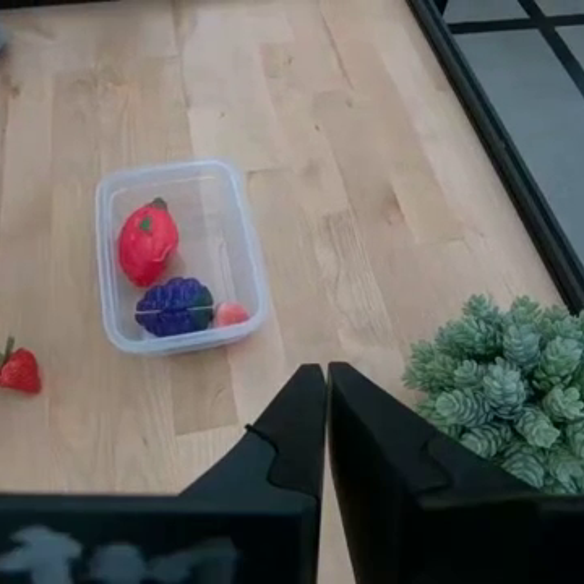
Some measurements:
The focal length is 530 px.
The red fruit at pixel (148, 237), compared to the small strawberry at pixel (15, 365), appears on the right side in the image.
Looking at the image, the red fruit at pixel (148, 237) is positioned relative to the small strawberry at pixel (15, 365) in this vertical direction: up.
